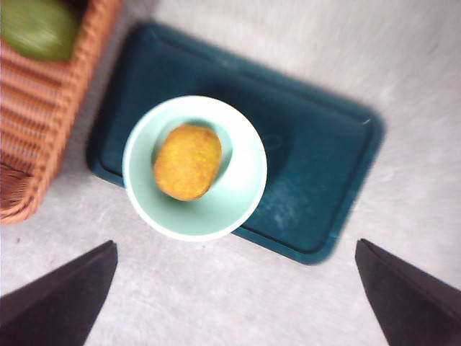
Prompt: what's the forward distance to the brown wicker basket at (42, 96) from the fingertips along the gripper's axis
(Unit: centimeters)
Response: 22.2 centimeters

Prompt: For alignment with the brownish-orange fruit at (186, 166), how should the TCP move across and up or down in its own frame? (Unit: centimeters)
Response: Left 4.4 centimeters, then down 2.4 centimeters

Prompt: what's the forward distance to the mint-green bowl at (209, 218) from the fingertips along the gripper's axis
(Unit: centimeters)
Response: 15.5 centimeters

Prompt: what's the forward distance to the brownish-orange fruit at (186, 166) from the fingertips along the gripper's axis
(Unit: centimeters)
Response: 15.9 centimeters

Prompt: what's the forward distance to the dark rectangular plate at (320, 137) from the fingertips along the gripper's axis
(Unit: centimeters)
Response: 20.3 centimeters

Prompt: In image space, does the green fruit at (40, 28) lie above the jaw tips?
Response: Yes

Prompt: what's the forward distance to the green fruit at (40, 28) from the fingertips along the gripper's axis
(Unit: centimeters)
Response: 19.0 centimeters

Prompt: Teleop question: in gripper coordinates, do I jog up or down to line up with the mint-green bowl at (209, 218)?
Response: Down

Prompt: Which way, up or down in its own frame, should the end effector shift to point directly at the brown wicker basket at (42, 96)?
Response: Up

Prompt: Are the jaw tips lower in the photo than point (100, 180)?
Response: Yes

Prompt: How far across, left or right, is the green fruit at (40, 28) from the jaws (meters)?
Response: Left 0.162 meters

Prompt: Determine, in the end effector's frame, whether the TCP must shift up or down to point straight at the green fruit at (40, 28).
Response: Up

